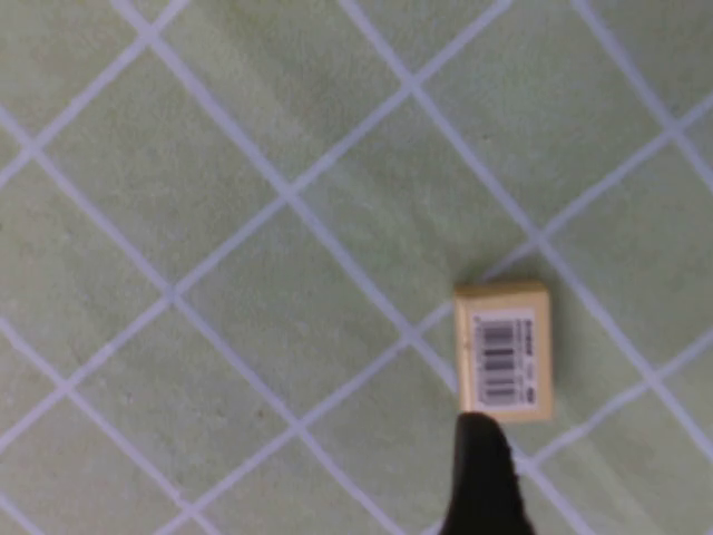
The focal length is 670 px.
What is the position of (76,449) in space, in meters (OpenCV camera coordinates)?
(-0.078, 0.047, 0.191)

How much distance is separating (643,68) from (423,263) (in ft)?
0.228

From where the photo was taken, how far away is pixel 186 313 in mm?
180

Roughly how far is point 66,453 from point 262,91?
11.4 centimetres

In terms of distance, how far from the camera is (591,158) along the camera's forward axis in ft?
0.549

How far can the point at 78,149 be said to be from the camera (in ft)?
0.559

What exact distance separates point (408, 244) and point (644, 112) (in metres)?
0.065

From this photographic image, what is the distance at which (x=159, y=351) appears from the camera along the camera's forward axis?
7.19 inches

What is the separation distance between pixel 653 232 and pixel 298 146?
0.092 metres

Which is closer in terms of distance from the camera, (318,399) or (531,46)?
(531,46)

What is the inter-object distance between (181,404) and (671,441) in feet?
0.439

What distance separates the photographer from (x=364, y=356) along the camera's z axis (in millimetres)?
181

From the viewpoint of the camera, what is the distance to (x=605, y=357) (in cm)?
18.0

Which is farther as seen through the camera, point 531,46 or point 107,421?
point 107,421

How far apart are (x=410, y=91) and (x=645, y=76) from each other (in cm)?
5.6

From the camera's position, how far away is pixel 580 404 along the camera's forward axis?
18.3 centimetres

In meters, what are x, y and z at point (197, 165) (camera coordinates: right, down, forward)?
(-0.039, -0.029, 0.170)

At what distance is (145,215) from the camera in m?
0.174

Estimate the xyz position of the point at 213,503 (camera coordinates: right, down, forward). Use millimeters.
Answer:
(-40, 63, 194)

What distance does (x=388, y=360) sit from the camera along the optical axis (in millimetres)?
182
